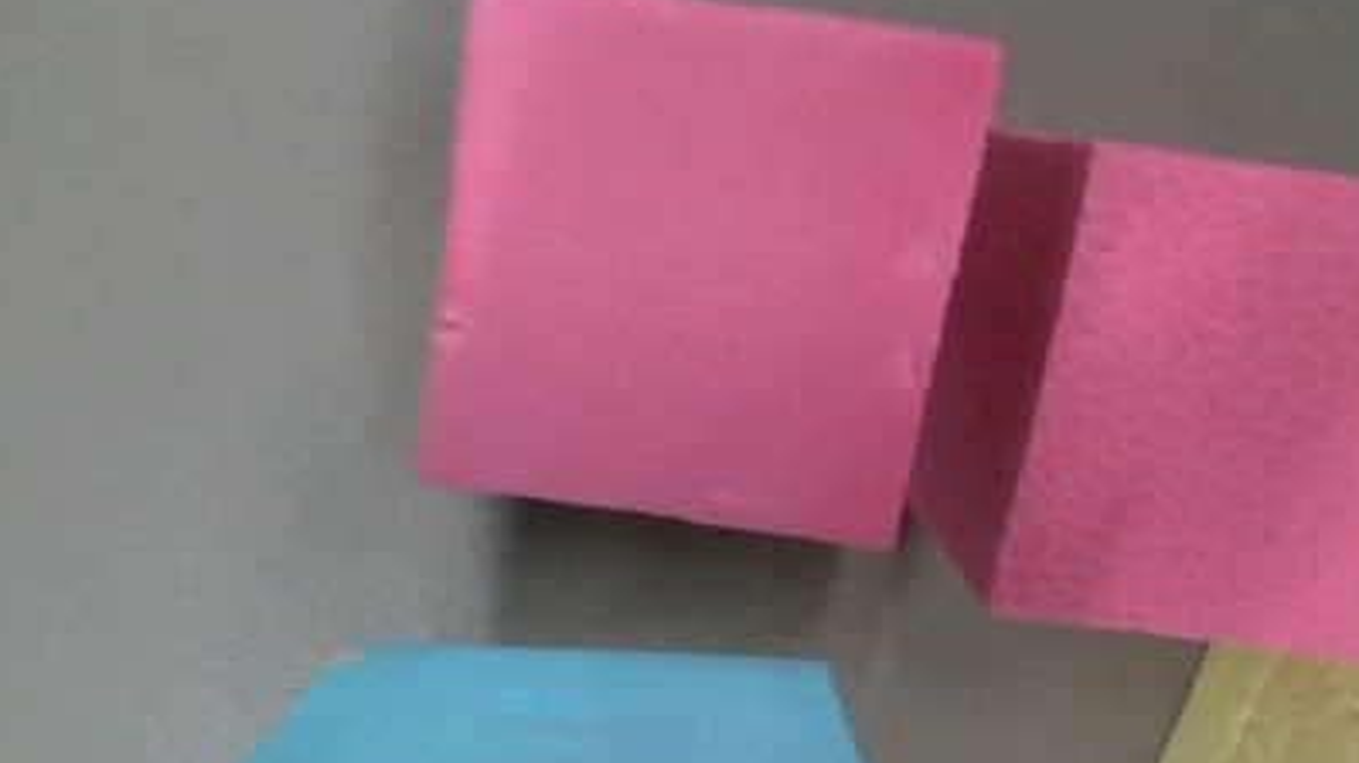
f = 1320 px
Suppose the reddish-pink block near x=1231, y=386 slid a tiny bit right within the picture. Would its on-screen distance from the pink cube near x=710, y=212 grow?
yes
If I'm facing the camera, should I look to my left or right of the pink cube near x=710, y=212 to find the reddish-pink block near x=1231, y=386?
left
